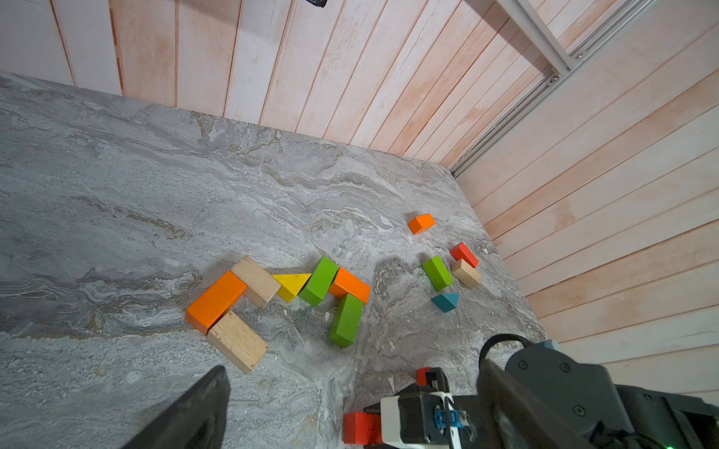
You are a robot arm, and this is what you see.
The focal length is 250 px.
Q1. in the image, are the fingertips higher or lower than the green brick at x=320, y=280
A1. Lower.

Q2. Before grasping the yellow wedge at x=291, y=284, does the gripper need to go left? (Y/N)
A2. Y.

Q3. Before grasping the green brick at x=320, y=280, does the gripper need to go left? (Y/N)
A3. Y.

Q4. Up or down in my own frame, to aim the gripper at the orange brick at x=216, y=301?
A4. Down.

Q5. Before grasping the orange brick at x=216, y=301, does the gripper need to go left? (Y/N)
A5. Y.

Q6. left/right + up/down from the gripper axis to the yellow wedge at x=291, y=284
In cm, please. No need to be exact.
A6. 8 cm to the left, 12 cm down.

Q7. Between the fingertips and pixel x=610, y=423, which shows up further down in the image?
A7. Pixel x=610, y=423.

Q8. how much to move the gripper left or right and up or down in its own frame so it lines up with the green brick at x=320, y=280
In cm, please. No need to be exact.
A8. 5 cm to the left, 13 cm down.

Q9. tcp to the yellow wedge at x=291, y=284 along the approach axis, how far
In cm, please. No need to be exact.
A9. Roughly 20 cm.

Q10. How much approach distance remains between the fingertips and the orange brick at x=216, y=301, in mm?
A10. Roughly 151 mm.

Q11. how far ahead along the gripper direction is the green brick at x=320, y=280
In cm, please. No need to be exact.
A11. Roughly 22 cm.

